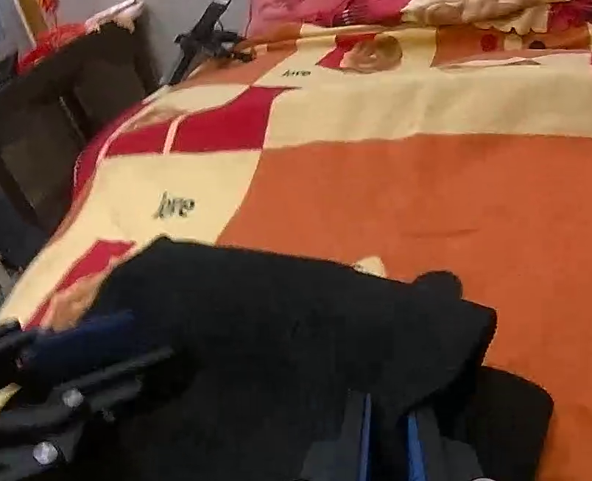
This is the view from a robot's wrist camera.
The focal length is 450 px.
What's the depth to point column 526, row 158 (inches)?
9 inches
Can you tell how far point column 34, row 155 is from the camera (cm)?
221 centimeters
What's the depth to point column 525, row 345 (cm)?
16 centimeters
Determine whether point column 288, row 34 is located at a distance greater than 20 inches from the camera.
Yep
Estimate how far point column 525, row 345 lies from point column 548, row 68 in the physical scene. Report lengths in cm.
19 centimeters
